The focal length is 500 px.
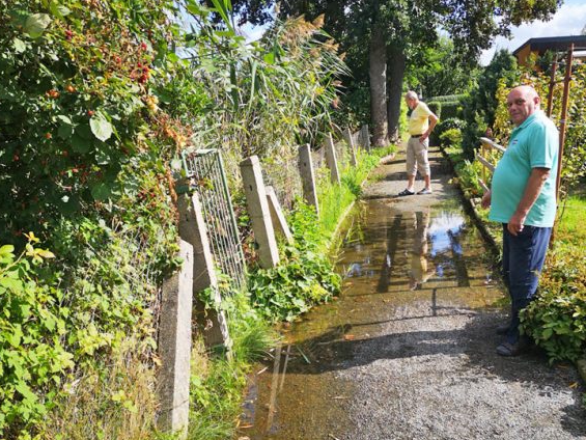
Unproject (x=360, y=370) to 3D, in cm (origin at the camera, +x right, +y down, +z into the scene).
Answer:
(53, 118, 382)

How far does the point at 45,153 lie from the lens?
214cm

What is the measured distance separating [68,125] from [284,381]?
259cm

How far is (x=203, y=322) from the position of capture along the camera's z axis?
381 centimetres

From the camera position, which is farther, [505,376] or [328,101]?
[328,101]

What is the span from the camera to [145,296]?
10.3 ft

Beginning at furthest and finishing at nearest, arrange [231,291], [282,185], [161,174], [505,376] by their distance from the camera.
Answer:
[282,185], [231,291], [505,376], [161,174]

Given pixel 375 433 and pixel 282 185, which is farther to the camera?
pixel 282 185

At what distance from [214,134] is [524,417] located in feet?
12.8

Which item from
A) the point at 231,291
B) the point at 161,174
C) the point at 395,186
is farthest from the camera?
the point at 395,186

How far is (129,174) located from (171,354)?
120 centimetres

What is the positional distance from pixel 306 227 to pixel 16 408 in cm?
480

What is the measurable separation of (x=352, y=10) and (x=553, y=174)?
15221 millimetres

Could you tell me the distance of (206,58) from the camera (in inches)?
114

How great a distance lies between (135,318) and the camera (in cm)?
292

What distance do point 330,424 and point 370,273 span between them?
10.0ft

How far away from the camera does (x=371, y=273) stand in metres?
6.09

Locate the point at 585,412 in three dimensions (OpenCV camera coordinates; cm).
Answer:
(183, 121, 305)

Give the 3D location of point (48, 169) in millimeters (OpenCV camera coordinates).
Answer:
(-1057, -216, 2161)

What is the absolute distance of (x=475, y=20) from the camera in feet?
61.3

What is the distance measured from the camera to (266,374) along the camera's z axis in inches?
155

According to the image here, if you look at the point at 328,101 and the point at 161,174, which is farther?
the point at 328,101

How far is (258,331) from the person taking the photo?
4246 mm
